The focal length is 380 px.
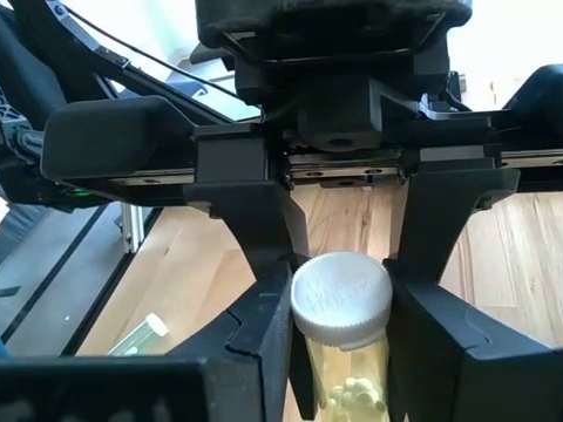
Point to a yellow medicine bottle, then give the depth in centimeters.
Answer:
(340, 351), 8.9 centimeters

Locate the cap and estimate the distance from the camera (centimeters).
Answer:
[340, 298], 9.1 centimeters

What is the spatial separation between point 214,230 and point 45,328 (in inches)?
63.81

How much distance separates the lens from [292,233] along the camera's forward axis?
0.377 feet

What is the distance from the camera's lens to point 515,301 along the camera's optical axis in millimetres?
303

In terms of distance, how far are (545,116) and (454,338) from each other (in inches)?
2.82

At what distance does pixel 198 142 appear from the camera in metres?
0.11

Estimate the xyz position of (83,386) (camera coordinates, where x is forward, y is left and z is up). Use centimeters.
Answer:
(3.6, 1.8, -1.6)

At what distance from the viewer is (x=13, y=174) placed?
0.66 meters

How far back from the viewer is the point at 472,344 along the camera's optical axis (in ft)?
0.20

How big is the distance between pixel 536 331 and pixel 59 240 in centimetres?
236.3

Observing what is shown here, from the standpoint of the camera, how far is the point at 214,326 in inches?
2.67

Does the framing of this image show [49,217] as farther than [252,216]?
Yes

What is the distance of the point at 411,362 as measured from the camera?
78mm

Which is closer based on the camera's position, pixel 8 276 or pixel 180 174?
pixel 180 174

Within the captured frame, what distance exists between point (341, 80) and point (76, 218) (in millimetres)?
2487

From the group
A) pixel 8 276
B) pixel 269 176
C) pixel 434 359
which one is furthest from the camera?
pixel 8 276

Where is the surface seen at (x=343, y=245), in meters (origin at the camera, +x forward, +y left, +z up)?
(0.409, -0.067, -0.037)

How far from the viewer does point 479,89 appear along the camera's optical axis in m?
0.52
